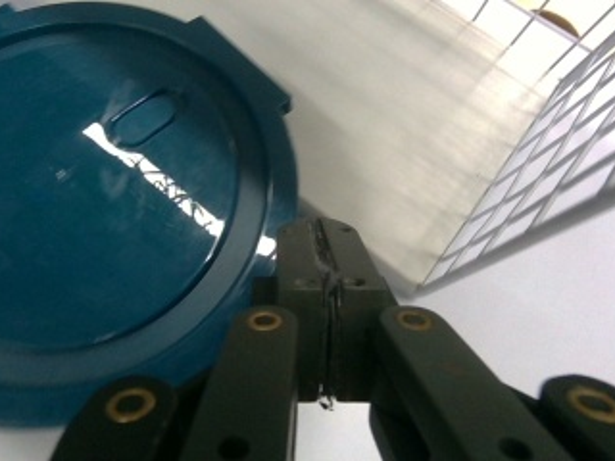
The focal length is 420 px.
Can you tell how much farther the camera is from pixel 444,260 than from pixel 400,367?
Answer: 0.131m.
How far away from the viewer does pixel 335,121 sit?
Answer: 0.212m.
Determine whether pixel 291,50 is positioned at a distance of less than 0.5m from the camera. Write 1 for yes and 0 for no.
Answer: 1
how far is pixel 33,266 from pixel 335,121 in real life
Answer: 0.149m.
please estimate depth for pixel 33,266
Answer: 0.117m.
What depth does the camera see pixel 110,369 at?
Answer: 0.113m.
